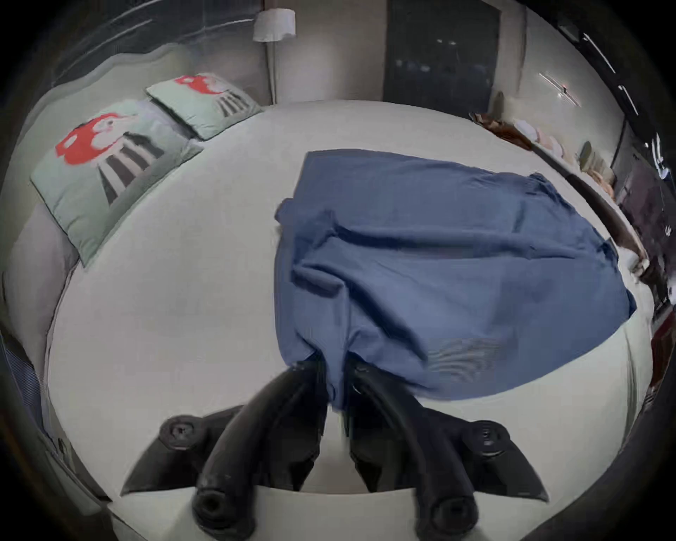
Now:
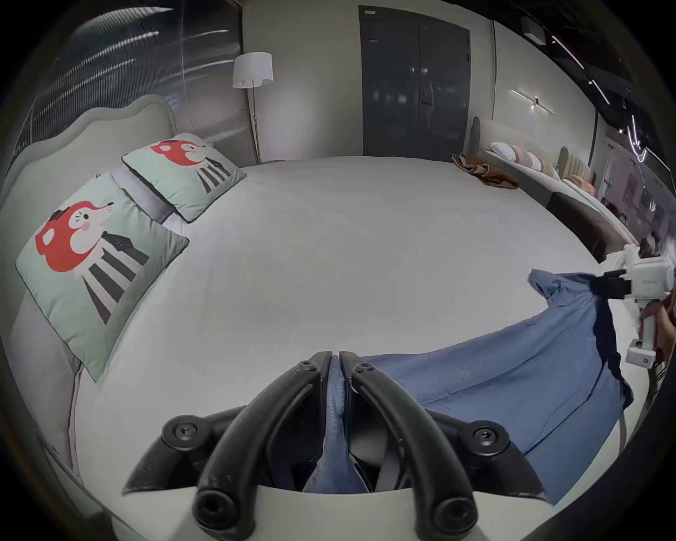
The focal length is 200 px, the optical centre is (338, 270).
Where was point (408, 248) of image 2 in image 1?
[413, 147]
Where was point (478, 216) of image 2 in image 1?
[486, 150]
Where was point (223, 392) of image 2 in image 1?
[206, 225]
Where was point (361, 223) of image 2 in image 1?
[370, 131]
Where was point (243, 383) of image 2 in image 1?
[230, 215]
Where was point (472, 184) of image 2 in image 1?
[484, 135]
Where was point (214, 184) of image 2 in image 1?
[232, 111]
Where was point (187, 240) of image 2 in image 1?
[201, 148]
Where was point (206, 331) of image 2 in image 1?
[207, 189]
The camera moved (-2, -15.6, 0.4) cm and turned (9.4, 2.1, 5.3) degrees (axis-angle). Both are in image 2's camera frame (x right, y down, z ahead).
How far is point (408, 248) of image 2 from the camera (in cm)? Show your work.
Same point in image 1: (413, 147)
Lens distortion: too large to triangulate
Depth by eye: about 36.9 cm
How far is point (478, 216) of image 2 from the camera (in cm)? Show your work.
Same point in image 1: (486, 150)
Lens distortion: too large to triangulate
Depth by eye: about 46.7 cm
